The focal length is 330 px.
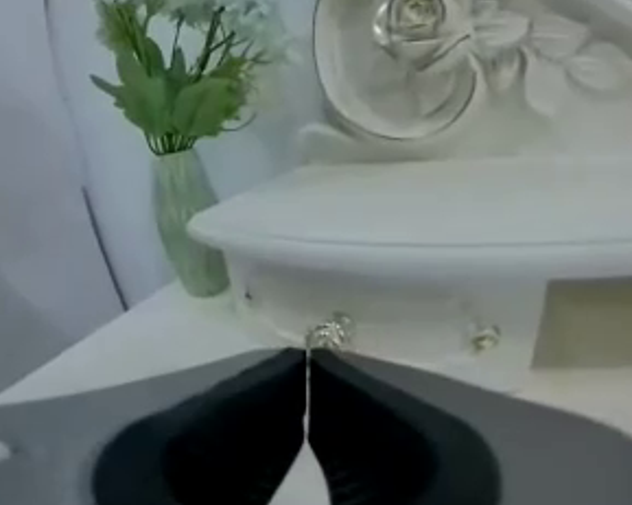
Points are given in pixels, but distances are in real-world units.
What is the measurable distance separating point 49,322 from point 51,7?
69.7 cm

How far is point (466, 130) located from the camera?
20.3 cm

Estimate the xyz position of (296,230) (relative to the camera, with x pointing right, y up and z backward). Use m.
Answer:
(-0.009, 0.010, -0.148)

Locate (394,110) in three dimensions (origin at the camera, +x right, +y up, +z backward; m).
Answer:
(0.057, 0.100, -0.218)

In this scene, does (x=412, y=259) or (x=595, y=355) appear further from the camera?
(x=595, y=355)

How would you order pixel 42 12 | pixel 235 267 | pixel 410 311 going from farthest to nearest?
pixel 42 12, pixel 235 267, pixel 410 311

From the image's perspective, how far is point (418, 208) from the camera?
0.153 meters

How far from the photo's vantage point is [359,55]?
0.689 ft

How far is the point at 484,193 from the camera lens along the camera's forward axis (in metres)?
0.155

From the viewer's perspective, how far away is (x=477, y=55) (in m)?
0.173

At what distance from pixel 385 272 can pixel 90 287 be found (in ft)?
2.658

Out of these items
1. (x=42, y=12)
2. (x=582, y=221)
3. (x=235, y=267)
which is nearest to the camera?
(x=582, y=221)

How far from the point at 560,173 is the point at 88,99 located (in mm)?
722

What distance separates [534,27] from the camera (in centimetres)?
15.3

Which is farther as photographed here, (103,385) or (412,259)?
(103,385)

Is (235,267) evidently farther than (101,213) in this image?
No

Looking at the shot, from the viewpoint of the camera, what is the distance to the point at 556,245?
10.1 centimetres

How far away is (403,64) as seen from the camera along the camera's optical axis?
7.56 inches

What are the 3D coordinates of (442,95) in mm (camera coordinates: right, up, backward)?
(86, 102, -196)

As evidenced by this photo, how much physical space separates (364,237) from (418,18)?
0.146m

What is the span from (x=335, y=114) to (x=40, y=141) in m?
0.679

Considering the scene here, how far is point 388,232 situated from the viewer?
0.132m

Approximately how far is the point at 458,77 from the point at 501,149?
0.057 meters
